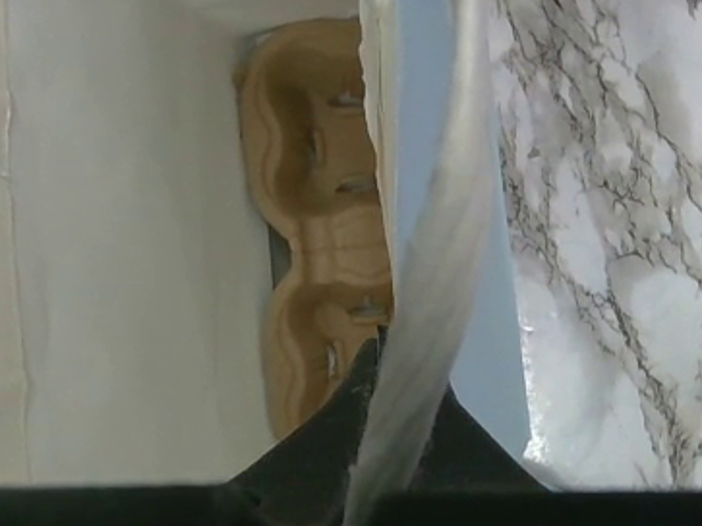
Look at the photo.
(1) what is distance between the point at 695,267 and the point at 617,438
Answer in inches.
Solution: Just about 4.1 inches.
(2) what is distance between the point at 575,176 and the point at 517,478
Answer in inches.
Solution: Just about 14.0 inches.
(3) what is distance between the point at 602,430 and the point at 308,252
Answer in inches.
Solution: Just about 7.5 inches.
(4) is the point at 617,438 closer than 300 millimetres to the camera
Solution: No.
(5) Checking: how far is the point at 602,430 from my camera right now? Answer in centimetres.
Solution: Roughly 41.3 centimetres from the viewpoint.
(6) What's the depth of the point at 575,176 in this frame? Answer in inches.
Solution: Estimated at 16.2 inches.
